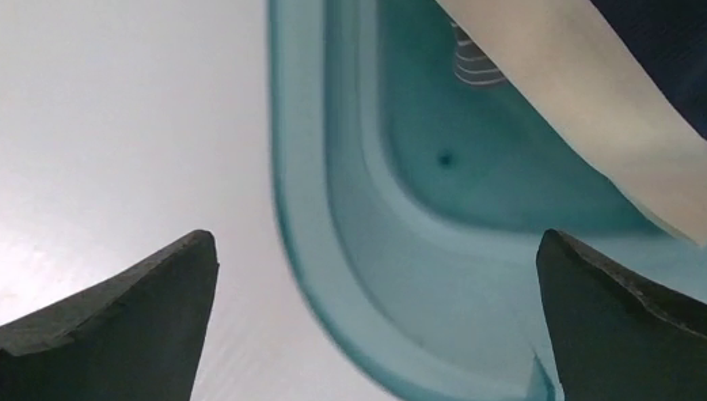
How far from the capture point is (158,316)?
11.1 cm

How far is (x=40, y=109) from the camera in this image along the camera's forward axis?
215 mm

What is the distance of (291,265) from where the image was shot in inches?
9.07

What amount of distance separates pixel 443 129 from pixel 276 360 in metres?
0.116

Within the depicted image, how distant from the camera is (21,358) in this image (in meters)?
0.075

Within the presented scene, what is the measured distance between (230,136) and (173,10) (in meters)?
0.049

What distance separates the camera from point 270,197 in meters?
0.227

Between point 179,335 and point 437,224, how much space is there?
12.5 cm

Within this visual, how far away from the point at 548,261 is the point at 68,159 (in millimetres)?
175

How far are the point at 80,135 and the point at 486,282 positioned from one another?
16.3 cm

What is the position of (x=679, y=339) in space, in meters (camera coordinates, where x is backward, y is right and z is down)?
(-0.080, 0.045, 0.019)

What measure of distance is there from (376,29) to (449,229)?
0.081 m

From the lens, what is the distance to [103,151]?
0.722 feet

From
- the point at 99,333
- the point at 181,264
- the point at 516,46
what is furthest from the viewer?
the point at 516,46

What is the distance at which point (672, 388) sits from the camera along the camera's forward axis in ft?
0.265

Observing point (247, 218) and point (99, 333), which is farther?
point (247, 218)

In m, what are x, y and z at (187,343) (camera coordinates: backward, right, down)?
(-0.130, -0.036, 0.031)

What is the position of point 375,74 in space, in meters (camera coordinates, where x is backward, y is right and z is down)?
(-0.213, 0.008, -0.046)

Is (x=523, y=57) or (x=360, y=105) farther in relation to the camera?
(x=360, y=105)

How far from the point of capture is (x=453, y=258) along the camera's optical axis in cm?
22.8

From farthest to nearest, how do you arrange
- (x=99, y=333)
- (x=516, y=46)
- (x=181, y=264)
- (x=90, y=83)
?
(x=90, y=83), (x=516, y=46), (x=181, y=264), (x=99, y=333)

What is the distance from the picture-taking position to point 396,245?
0.227 metres

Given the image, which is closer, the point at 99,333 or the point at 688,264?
the point at 99,333
